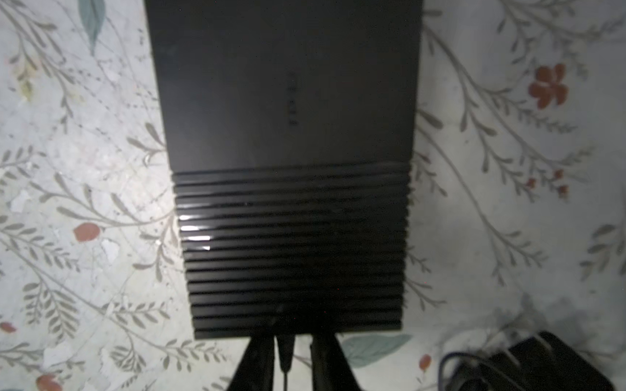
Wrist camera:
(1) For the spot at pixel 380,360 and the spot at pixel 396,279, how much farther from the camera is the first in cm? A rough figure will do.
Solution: 4cm
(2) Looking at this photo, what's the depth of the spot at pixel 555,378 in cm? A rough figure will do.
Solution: 11cm
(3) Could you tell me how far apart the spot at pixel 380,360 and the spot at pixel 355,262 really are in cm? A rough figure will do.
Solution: 7cm
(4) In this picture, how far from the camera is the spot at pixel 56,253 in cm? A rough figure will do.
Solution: 9cm
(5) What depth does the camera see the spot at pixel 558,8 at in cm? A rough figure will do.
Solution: 9cm
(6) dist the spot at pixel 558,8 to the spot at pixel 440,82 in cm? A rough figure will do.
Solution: 4cm
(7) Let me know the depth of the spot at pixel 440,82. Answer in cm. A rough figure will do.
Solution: 9cm
